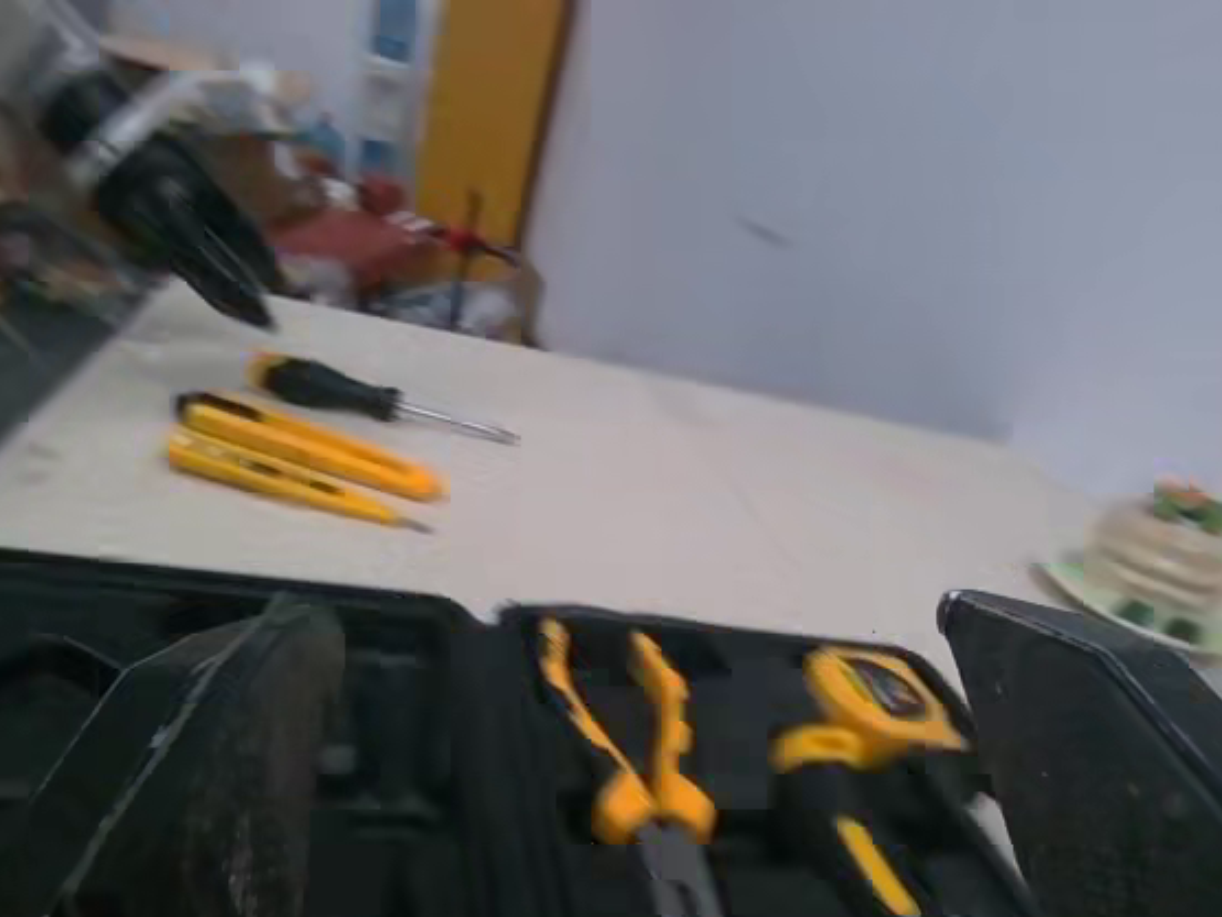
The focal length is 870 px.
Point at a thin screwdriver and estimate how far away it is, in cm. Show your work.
Position in the image: (306, 383)
Edge pixels: (251, 369), (518, 436)
Span in the image = √((518 − 251)² + (436 − 369)²) = 275 px
True span ≈ 15.9 cm
Depth = focal length × true span / span in the image = 870 × 15.9 / 275 = 50.3 cm
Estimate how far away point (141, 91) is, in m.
0.43
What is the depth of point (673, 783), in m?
0.25
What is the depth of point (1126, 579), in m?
0.52
